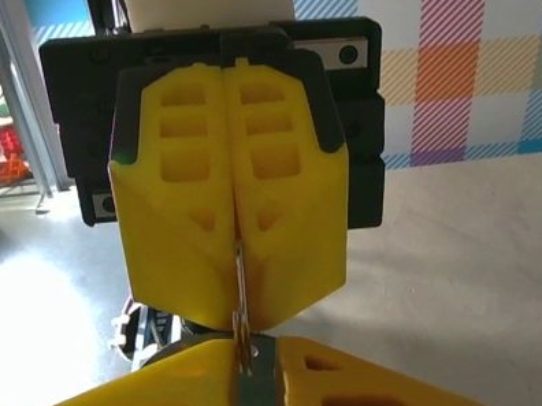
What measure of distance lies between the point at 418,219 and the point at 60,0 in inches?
21.45

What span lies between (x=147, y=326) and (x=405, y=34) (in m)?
0.512

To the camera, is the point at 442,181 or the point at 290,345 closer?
the point at 290,345

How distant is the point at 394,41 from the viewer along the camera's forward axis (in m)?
0.747

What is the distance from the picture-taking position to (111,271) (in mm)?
663

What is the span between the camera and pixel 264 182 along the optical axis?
10.6 centimetres

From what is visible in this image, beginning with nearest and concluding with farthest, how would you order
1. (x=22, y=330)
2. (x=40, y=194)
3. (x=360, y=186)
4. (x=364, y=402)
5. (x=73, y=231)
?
(x=364, y=402) → (x=360, y=186) → (x=22, y=330) → (x=73, y=231) → (x=40, y=194)

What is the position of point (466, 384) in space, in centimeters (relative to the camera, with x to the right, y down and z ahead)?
(17.8, 16.6, 51.1)

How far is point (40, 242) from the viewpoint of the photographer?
71.6 centimetres

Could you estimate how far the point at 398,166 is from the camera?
34.34 inches

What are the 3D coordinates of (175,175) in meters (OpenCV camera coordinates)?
(-0.020, -0.006, 0.111)

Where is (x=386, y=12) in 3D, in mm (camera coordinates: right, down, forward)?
(157, -259, 721)

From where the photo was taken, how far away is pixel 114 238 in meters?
0.714

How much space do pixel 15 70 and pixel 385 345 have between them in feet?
1.884

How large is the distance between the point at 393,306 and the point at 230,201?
51.8 cm

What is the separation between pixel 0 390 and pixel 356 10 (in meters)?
0.617

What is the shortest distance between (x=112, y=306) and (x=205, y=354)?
56.4 centimetres

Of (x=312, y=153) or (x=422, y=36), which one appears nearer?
(x=312, y=153)

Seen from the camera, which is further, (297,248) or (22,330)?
(22,330)

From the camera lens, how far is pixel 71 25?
27.26 inches

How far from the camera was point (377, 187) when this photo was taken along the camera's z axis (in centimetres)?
17.0

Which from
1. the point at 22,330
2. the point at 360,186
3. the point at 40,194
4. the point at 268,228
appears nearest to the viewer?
the point at 268,228

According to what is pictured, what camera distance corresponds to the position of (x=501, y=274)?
61.9cm
